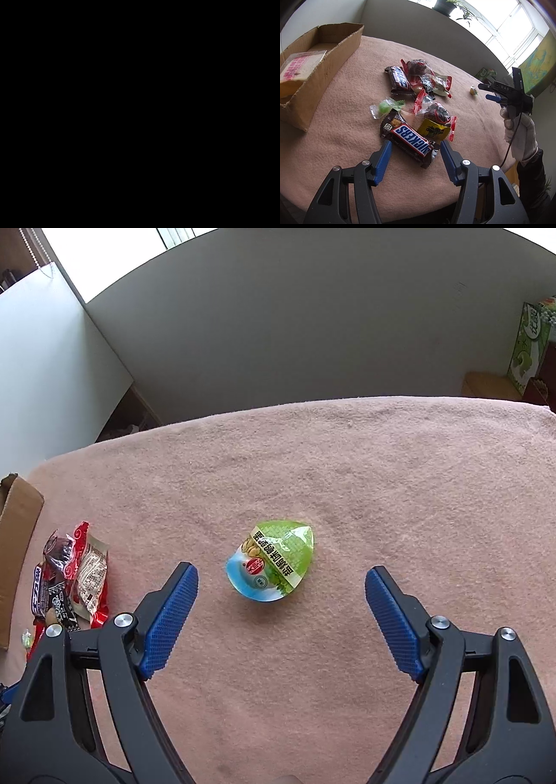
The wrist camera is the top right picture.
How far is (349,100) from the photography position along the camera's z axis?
0.132 m

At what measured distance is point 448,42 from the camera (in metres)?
0.628

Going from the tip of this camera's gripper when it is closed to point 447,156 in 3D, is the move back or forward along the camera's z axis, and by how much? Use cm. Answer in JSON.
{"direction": "back", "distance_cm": 4.3}

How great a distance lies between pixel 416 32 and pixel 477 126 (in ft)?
2.281

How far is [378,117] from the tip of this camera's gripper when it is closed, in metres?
0.061

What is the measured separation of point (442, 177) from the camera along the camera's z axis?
133 mm

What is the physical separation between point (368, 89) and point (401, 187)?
151 millimetres

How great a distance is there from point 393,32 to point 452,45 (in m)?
0.445

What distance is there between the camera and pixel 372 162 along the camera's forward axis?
0.249 ft

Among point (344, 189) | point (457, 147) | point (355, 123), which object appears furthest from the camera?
point (457, 147)

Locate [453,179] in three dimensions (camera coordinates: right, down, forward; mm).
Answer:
(29, 50, 67)

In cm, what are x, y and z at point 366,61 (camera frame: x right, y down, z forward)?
(-10.6, -11.3, 19.0)

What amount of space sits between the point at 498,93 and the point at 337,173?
0.331 m

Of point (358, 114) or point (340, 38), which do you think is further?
point (340, 38)

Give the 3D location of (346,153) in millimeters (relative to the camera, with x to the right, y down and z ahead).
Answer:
(-81, 46, 98)

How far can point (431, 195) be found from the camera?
0.112m

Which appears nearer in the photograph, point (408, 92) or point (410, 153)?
point (410, 153)

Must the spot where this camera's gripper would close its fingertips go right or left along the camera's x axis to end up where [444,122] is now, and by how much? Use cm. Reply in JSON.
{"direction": "right", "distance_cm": 4.3}

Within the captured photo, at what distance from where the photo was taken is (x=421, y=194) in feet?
0.355

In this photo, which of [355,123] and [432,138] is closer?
[355,123]

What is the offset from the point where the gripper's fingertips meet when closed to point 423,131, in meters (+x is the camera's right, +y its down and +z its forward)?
(0.011, -0.010, 0.023)

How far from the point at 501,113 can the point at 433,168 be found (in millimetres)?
224

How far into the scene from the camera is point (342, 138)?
4.11 inches

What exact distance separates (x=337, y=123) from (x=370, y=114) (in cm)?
4.9

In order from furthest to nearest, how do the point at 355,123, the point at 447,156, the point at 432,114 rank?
the point at 432,114 > the point at 355,123 > the point at 447,156

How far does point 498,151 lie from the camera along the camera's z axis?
0.746ft

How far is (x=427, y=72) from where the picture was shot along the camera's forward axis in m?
0.216
